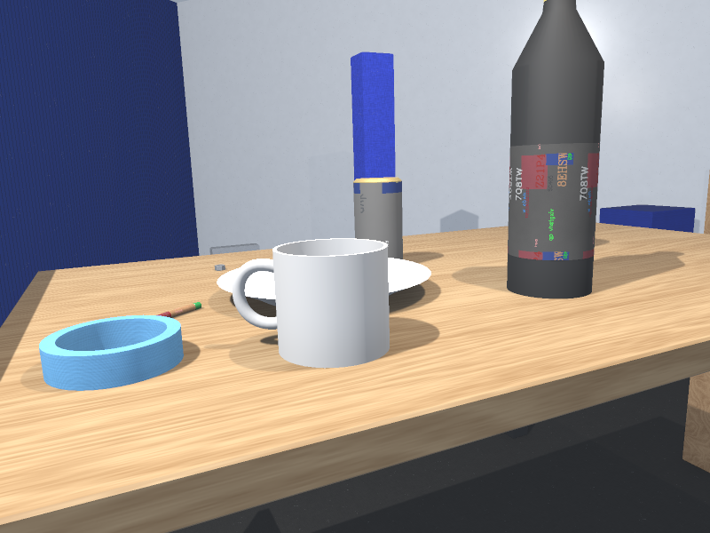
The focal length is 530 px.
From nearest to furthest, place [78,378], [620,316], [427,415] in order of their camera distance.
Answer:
1. [427,415]
2. [78,378]
3. [620,316]

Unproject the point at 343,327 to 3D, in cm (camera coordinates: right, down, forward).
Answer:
(-0.8, 4.3, 37.2)

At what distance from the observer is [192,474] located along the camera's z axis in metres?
0.254

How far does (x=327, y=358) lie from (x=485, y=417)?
0.115 m

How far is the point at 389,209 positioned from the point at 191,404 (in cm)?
43.1

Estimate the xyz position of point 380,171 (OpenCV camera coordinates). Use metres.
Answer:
(0.097, -0.363, 2.033)

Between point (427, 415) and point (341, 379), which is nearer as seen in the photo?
point (427, 415)

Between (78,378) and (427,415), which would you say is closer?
(427,415)

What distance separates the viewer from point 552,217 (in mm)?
528

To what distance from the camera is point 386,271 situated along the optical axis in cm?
39.5

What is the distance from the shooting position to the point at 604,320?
46.7 centimetres

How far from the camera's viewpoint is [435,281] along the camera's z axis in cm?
64.0

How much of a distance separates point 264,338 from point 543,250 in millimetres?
292

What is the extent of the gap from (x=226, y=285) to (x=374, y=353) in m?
0.233

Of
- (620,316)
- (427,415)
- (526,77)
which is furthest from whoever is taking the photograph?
(526,77)

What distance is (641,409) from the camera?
7.526 feet

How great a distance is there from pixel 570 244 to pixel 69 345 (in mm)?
459

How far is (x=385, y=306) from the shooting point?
39.6 centimetres

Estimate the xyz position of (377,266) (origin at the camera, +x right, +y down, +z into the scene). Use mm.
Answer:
(16, 0, 380)

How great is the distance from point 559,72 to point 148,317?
0.432 meters

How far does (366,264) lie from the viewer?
0.372 m

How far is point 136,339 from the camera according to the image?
0.434 metres
